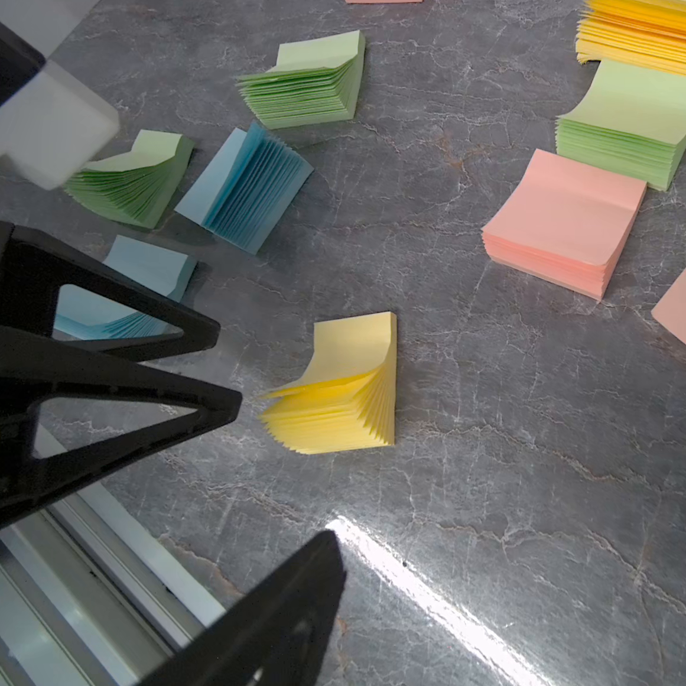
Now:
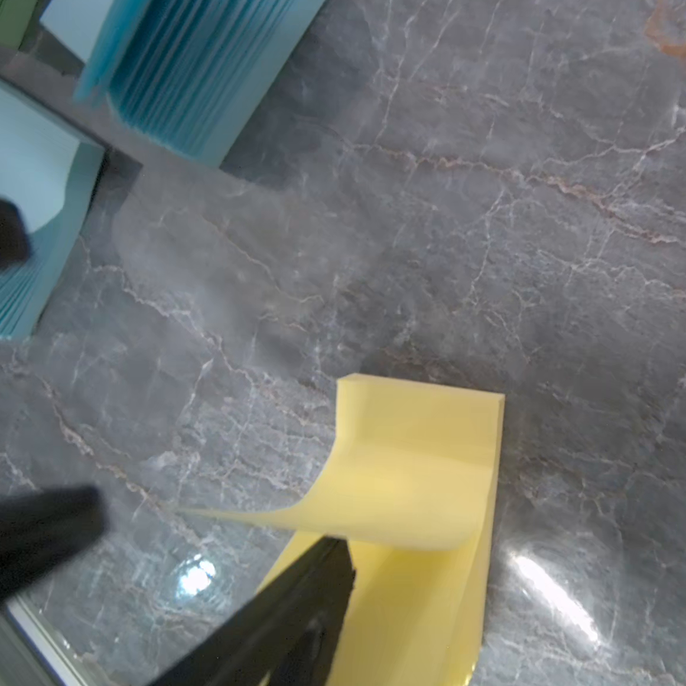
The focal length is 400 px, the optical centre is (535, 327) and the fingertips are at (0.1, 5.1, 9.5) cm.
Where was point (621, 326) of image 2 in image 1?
[446, 272]
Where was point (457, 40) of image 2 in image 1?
[366, 179]
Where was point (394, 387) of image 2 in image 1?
[341, 322]
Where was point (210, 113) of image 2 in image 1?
[254, 228]
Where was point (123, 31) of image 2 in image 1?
[222, 200]
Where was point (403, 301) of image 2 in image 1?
[346, 289]
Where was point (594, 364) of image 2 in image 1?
[436, 291]
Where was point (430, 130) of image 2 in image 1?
[356, 216]
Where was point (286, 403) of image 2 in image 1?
[288, 353]
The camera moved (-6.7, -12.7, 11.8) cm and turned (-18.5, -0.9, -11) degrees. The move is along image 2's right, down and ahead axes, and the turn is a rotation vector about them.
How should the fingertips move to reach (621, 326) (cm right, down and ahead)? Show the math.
Same point in image 1: (446, 272)
Lens distortion: small
Corrected for the turn = (446, 272) rotated by (18.5, 0.9, 11) degrees = (470, 112)
Shift in y = 112 - 326 = -214 px
Pixels from centre = 112 - 327 = -215 px
Depth = (focal length · move down - pixels from centre · move ahead) / shift = (400 · (-12.7) - (-215) · 11.8) / (-214) = (-5080 - (-2537)) / (-214) = -2543 / (-214) = 11.9 cm
Right of the camera = (x - centre x) · depth / focal length = (621 - 535) · 11.9 / 400 = 2.6 cm
Down from the camera = (y - centre y) · depth / focal length = (326 - 327) · 11.9 / 400 = 0.0 cm
Offset = (right, down, depth) - fingertips = (2.6, 0.0, 11.9) - (0.1, 5.1, 9.5) = (2.5, -5.1, 2.4) cm
Would the fingertips close on that exact spot? no
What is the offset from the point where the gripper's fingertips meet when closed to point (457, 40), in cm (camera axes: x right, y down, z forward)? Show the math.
Same point in image 1: (366, 179)
Lens distortion: small, but non-square pixels can throw off triangulation
Depth by eye ≈ 13.7 cm
Right of the camera ≈ -2.7 cm
Down from the camera ≈ -9.2 cm
Offset = (right, down, depth) - fingertips = (-2.7, -9.2, 13.7) - (0.1, 5.1, 9.5) = (-2.8, -14.3, 4.2) cm
Would the fingertips close on that exact spot? no
